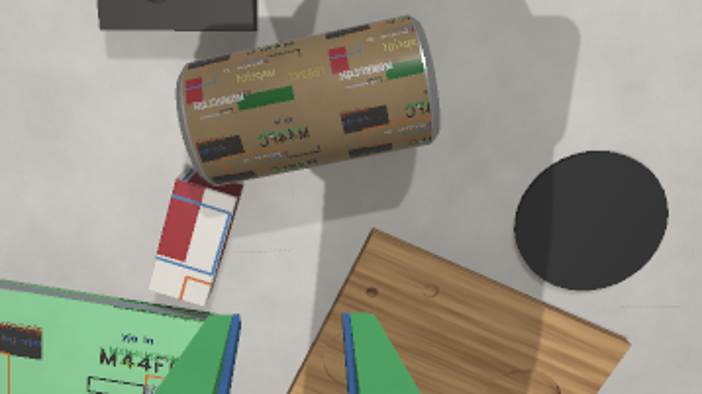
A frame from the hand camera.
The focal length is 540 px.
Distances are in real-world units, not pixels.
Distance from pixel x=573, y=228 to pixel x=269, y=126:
20.0 cm
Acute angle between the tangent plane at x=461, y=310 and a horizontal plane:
0°
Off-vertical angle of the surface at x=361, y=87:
78°
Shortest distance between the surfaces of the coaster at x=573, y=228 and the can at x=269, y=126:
7.8 cm
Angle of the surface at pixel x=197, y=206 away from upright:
90°
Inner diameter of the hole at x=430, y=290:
1.0 cm
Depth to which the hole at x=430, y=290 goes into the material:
0.3 cm
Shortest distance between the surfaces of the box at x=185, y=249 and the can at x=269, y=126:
0.9 cm
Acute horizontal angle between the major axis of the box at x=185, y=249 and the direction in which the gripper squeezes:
71°
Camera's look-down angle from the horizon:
71°
